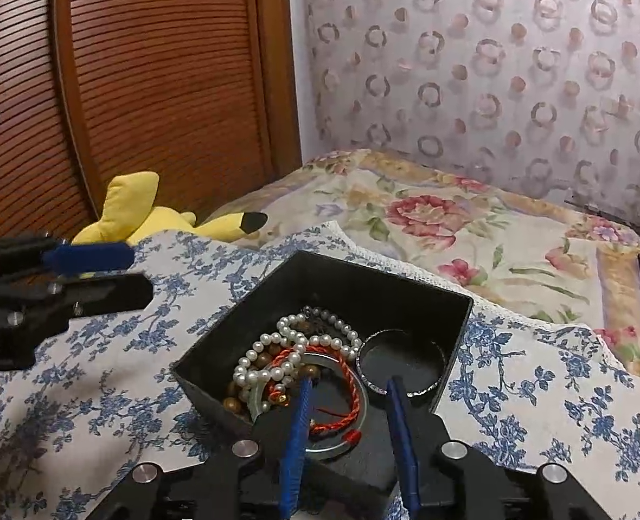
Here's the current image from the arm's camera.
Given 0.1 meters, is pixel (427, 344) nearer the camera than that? no
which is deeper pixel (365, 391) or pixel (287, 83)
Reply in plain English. Pixel (287, 83).
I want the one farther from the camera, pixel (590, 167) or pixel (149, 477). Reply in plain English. Pixel (590, 167) lies farther out.
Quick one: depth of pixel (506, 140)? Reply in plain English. Its depth is about 1.582 meters.
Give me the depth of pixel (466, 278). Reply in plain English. About 0.723 meters from the camera.
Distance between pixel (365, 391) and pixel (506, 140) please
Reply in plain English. It's about 1.874 meters.
